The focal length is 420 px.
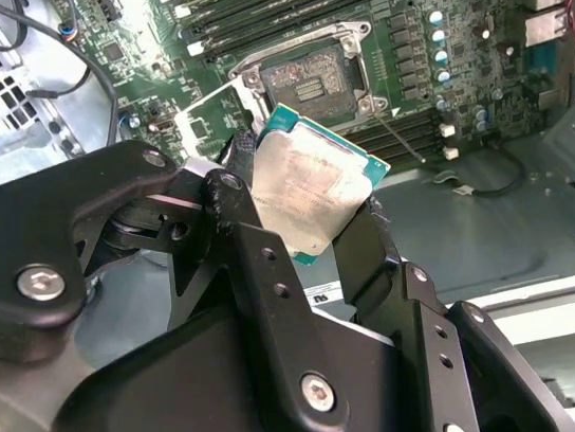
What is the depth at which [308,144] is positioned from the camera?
13.6 cm

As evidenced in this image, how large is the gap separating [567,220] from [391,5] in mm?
172

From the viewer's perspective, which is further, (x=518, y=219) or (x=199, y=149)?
(x=199, y=149)

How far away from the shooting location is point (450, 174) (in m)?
0.32

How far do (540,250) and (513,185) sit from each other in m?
0.07

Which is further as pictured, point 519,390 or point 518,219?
point 518,219

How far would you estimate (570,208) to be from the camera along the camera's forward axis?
25.4 centimetres

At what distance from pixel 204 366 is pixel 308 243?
9.6 cm

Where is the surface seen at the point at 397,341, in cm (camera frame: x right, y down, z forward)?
(2.5, 2.8, 9.6)

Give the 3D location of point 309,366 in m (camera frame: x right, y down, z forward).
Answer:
(0.003, 0.023, 0.066)

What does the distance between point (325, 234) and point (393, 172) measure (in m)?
0.21

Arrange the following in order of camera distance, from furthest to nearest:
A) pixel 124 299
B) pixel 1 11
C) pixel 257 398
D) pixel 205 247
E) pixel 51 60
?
pixel 124 299, pixel 51 60, pixel 1 11, pixel 205 247, pixel 257 398

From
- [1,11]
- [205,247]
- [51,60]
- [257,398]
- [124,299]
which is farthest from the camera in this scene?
[124,299]

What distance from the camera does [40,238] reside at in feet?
0.22

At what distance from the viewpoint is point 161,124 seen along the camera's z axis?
30.5cm

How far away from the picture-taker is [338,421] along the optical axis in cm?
6.1

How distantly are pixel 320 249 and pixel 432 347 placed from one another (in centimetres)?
7.5

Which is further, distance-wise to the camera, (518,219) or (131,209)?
(518,219)

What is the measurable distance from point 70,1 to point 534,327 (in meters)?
0.34

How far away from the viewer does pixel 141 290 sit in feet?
1.12

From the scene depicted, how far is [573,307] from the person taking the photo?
0.729 feet

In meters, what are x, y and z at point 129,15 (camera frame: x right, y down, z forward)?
(-0.106, -0.134, 0.274)

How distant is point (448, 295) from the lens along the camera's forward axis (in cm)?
23.8
